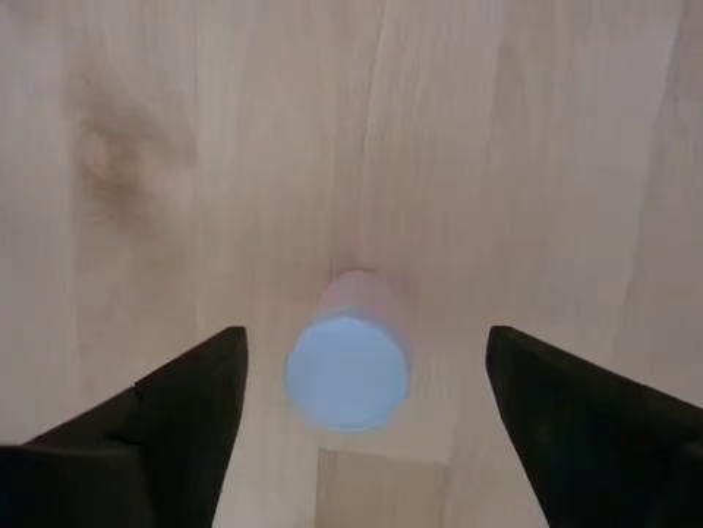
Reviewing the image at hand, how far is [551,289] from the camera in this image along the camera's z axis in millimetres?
159

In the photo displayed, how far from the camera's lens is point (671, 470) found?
0.182 feet

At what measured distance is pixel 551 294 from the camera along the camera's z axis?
0.523 ft

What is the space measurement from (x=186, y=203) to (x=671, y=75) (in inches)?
6.15

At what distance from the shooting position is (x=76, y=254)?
0.16 m

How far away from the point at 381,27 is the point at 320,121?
0.03 meters

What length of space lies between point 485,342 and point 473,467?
46mm

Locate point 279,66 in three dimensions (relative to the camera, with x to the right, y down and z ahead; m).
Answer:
(-0.024, -0.063, 0.151)

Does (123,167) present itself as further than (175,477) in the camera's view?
Yes

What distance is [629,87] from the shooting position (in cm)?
14.8

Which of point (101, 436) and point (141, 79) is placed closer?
point (101, 436)

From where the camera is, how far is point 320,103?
0.500ft

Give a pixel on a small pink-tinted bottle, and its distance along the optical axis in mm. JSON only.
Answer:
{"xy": [347, 357], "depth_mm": 108}

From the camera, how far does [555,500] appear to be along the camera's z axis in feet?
0.26

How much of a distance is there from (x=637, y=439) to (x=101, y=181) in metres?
0.17

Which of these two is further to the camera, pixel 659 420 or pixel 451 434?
pixel 451 434

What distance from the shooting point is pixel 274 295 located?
6.45 inches

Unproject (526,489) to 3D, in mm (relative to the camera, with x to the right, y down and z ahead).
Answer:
(62, 80, 172)
